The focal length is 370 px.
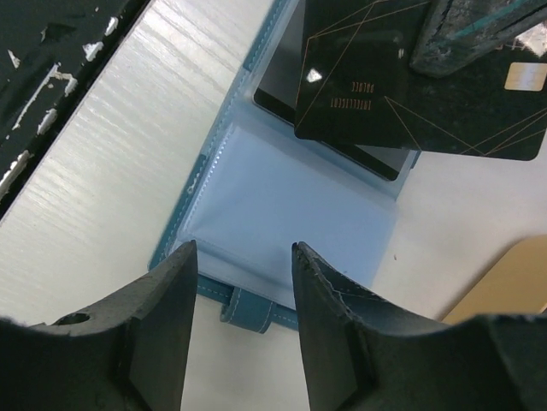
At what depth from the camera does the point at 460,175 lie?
0.216 metres

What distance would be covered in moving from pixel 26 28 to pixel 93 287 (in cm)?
10.6

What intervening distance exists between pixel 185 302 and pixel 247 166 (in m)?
0.069

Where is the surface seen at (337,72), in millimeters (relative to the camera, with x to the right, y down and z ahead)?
(23, -48, 134)

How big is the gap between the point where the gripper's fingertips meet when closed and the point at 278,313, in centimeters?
4.7

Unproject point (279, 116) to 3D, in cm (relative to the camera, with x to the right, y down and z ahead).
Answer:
(0.3, -4.0, 16.7)

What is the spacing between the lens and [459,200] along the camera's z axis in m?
0.218

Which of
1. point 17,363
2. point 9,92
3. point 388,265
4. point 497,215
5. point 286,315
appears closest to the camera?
point 17,363

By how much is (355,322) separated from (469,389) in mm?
36

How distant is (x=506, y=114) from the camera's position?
13.5cm

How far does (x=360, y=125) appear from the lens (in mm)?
140

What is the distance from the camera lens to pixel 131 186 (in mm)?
155

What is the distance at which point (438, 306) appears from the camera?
8.75 inches

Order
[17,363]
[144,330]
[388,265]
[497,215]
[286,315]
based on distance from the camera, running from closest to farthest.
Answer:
[17,363], [144,330], [286,315], [388,265], [497,215]

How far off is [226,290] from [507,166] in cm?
18.1

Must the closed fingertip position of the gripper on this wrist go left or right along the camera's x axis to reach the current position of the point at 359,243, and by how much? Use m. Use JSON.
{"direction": "right", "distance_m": 0.054}

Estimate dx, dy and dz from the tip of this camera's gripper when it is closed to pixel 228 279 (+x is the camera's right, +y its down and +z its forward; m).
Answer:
(-0.007, 0.015, 0.010)

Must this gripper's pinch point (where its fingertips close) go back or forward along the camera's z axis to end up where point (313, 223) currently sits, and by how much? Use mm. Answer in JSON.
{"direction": "forward", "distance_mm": 24}

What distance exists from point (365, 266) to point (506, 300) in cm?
8.6

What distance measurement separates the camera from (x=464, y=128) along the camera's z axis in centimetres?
13.7

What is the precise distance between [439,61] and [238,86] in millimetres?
81

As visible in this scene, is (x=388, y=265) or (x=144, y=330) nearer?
(x=144, y=330)

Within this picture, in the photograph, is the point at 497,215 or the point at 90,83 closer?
the point at 90,83

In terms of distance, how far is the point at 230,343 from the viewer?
0.180 meters

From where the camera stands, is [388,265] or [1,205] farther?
[388,265]

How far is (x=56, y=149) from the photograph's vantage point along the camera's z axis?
14.4cm

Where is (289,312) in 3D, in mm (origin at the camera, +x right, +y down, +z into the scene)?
(7, 51, 179)
